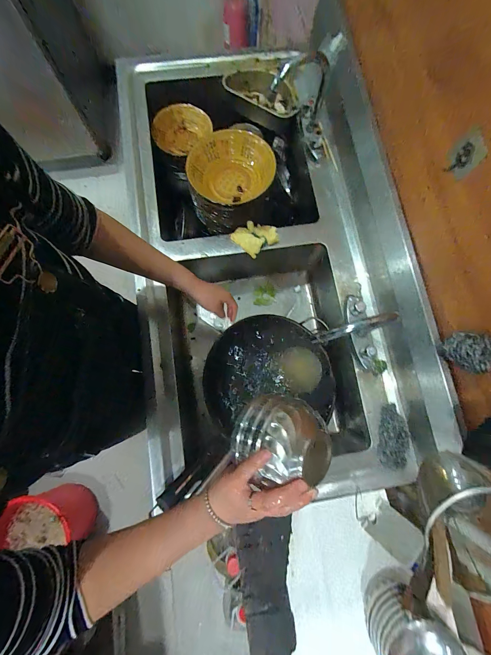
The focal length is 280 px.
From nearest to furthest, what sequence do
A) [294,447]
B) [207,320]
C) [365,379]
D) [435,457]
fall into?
[294,447] < [435,457] < [365,379] < [207,320]

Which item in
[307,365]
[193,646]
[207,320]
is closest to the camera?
[307,365]

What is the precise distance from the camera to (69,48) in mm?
1002

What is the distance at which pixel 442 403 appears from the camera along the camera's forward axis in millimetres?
512

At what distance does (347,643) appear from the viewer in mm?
526

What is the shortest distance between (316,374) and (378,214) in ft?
1.378

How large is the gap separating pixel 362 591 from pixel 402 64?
39.95 inches

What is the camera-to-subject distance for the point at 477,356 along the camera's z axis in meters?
0.403

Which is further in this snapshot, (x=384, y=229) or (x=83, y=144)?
(x=83, y=144)

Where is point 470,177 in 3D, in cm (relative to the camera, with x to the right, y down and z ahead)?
(37.1, -24.8, 46.4)

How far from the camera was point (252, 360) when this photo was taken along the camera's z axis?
2.429ft

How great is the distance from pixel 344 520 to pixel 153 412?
446 mm

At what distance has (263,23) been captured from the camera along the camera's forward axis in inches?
49.57

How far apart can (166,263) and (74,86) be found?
1151mm

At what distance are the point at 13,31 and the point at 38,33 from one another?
91 mm

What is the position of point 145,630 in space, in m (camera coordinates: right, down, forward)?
(-0.403, 1.225, 1.136)

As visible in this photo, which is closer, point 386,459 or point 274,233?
point 386,459

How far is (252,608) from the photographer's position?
0.524 metres

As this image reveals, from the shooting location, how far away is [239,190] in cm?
65.2

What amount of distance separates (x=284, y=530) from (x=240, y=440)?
0.322 m

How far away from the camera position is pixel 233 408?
71.2 centimetres

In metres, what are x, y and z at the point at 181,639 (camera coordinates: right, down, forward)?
(-0.251, 1.233, 1.110)

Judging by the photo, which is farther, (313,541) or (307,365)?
(307,365)
